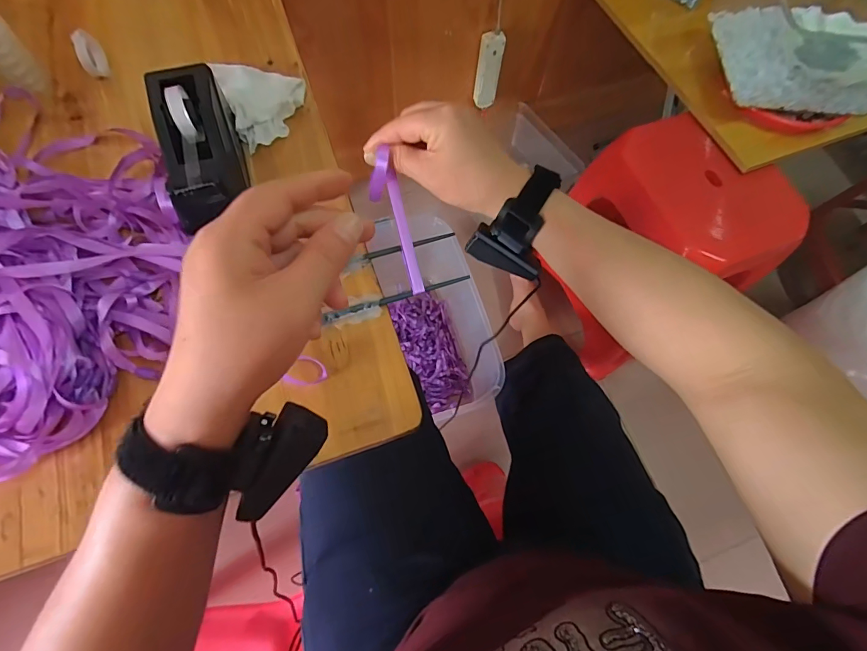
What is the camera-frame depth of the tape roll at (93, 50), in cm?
44.8
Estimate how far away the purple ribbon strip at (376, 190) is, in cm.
37.1
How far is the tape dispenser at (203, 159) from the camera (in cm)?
38.5
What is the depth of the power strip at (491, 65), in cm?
110.8
